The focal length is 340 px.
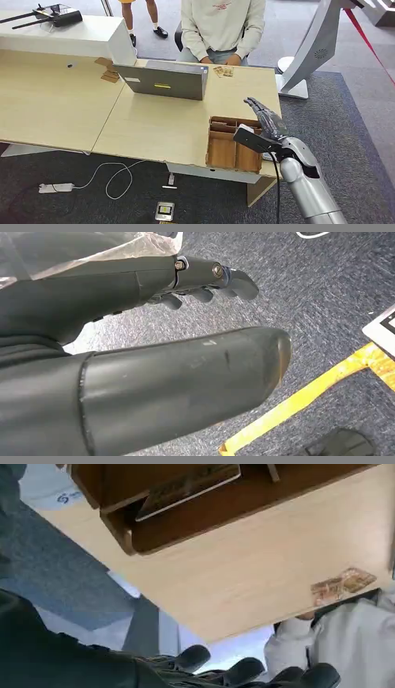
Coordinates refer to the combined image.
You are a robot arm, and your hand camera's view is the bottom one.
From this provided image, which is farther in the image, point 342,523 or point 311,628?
point 311,628

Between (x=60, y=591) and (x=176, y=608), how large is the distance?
1.362 m

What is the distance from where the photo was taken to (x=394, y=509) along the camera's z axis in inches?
16.32

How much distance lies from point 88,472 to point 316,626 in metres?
0.835

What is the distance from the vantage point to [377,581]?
0.584 metres

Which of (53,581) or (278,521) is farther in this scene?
(53,581)

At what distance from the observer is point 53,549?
1.517m

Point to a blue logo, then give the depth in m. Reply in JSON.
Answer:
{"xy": [63, 498], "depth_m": 0.319}

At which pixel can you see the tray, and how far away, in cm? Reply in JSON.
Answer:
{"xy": [241, 507], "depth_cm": 20.1}

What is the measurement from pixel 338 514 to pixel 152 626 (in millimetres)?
1137

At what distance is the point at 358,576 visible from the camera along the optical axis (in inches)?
22.01

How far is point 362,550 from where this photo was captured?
492 millimetres

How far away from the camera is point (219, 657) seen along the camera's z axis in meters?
2.858

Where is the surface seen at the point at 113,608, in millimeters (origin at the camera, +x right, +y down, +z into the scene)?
(-452, 182, 1968)

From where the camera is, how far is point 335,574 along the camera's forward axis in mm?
541

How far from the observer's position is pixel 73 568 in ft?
5.364

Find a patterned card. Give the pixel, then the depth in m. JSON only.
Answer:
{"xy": [189, 483], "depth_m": 0.184}

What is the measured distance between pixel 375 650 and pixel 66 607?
61.24 inches

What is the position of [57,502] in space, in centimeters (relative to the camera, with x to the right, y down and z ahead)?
(-12.2, -6.5, 32.4)
